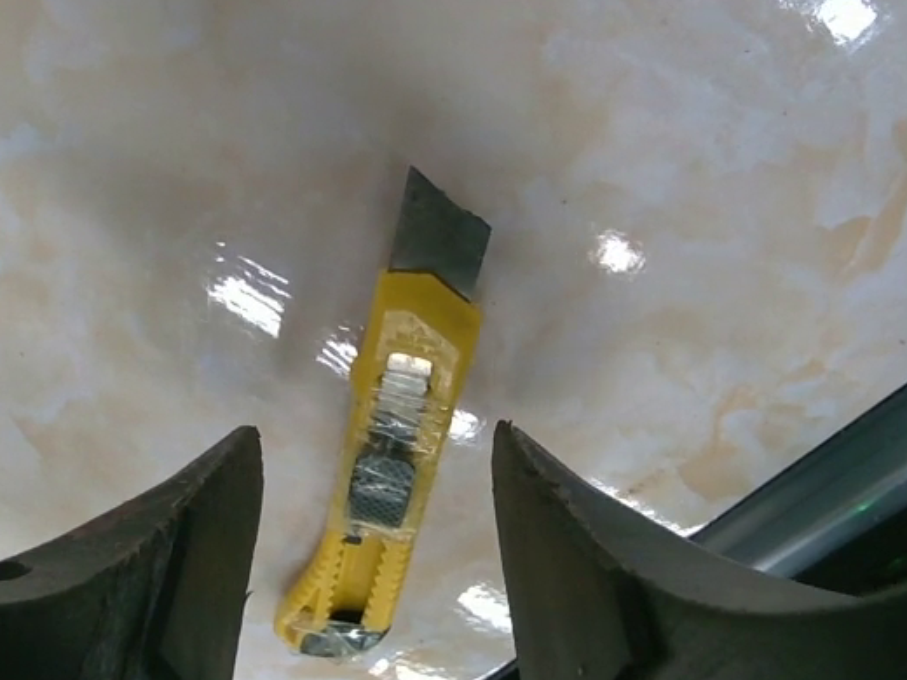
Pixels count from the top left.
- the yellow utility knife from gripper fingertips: 0.017m
